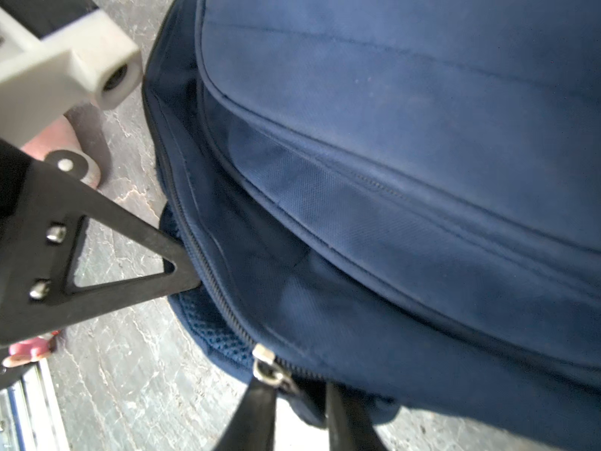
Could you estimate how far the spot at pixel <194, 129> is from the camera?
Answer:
About 15 cm.
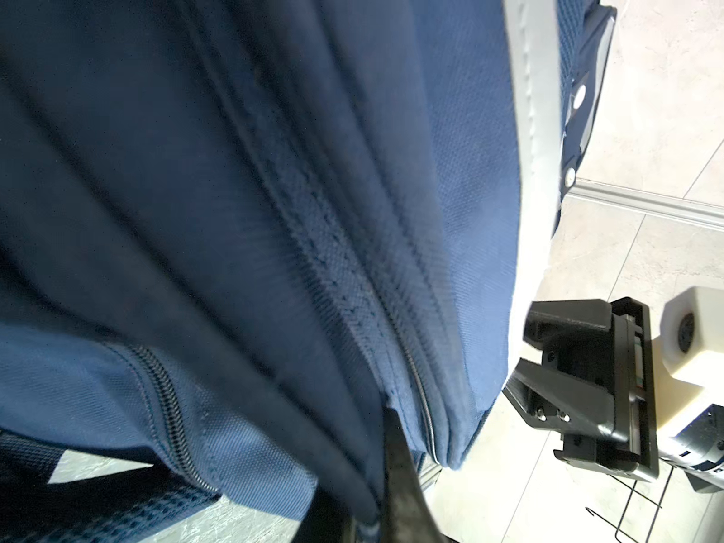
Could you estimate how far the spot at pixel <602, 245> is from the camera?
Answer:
About 75 cm.
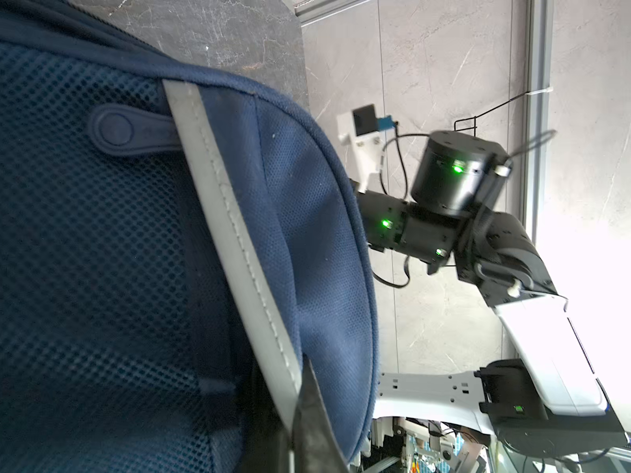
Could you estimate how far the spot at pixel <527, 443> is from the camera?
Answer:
About 36 cm.
